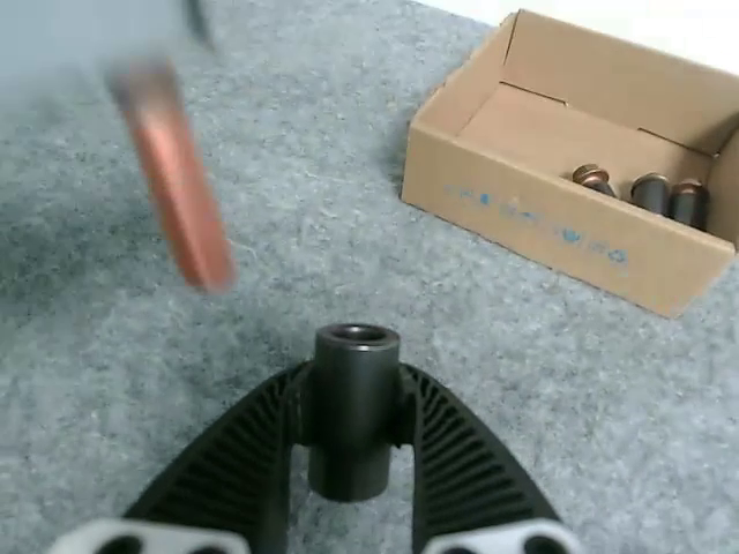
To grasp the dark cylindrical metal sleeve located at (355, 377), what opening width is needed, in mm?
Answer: 18 millimeters
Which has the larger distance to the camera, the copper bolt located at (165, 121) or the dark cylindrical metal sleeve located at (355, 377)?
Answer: The dark cylindrical metal sleeve
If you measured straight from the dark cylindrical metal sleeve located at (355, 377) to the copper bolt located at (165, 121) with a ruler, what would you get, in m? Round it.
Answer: 0.06 meters
